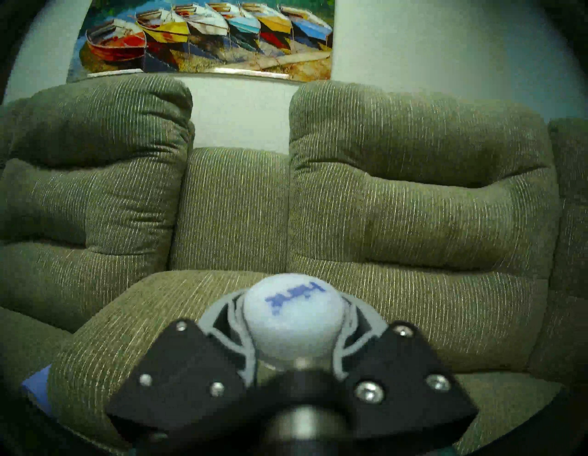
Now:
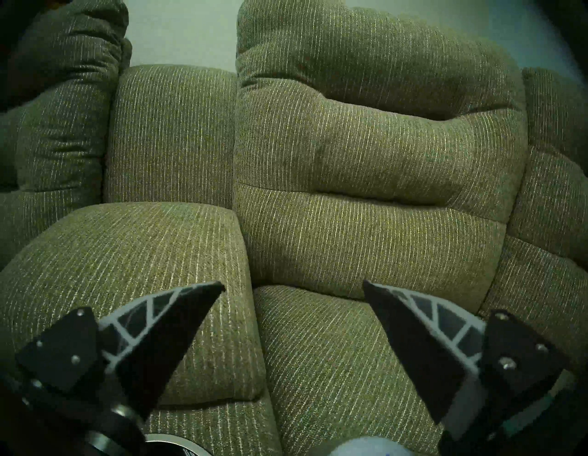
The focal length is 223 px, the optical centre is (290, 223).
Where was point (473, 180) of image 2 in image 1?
[515, 243]
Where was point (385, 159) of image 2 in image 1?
[431, 230]
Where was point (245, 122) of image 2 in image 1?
[301, 200]
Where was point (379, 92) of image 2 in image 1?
[419, 168]
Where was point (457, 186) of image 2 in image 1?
[502, 250]
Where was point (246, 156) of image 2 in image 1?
[302, 230]
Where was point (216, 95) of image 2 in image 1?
[273, 175]
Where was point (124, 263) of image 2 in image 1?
hidden
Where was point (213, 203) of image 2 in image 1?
[269, 270]
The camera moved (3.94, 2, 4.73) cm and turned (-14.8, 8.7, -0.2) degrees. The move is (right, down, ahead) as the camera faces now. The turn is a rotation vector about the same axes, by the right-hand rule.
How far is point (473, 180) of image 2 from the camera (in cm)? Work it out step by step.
In image 1: (515, 243)
Lens distortion: too large to triangulate
Estimated depth: about 39.0 cm
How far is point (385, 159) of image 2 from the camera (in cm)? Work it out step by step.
In image 1: (431, 230)
Lens distortion: too large to triangulate
Estimated depth: about 41.6 cm
